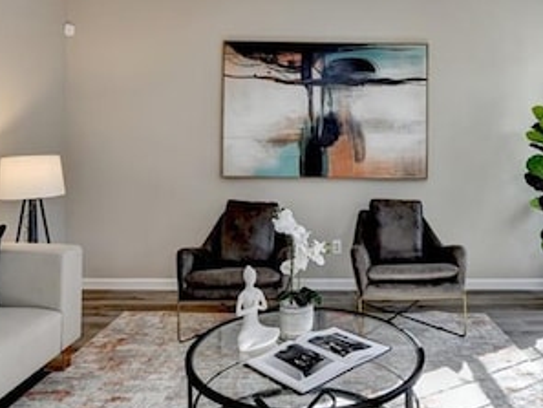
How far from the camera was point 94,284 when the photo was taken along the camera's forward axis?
199 inches

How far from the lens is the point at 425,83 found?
442cm

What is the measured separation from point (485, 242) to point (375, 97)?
5.35 feet

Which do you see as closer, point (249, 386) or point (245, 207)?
point (249, 386)

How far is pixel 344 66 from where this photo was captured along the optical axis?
177 inches

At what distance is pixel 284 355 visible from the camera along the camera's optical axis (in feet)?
6.81

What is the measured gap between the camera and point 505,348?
3.28 metres

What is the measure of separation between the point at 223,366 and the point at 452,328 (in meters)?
2.11

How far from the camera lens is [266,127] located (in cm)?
466

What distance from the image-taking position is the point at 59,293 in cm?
315

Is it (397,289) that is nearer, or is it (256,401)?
(256,401)

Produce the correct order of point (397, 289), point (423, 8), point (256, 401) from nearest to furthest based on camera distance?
point (256, 401), point (397, 289), point (423, 8)

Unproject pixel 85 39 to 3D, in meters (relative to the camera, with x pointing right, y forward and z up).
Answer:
(-1.62, 4.84, 1.48)

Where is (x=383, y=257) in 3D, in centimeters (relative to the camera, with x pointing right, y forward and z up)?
(88, 406, -41)

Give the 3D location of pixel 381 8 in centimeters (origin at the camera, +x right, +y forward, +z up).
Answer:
(99, 445, 176)

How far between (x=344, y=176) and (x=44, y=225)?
2376mm

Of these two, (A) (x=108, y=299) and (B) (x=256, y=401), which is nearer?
(B) (x=256, y=401)

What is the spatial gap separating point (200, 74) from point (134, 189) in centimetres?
118

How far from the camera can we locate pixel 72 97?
4.91 meters

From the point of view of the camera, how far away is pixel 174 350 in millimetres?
3579

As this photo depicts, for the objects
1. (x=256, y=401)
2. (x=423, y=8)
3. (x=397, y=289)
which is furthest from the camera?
(x=423, y=8)

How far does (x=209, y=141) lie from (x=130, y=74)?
0.92 m

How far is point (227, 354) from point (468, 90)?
3308 mm
